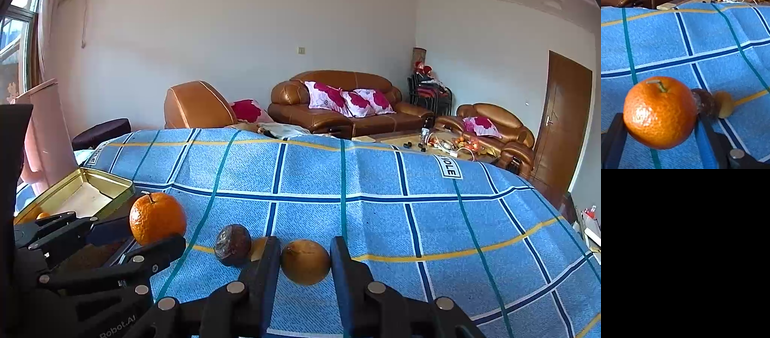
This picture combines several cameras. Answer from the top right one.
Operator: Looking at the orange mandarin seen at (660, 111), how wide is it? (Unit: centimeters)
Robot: 4.3 centimeters
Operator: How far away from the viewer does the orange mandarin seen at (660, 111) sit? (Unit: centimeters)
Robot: 9.7 centimeters
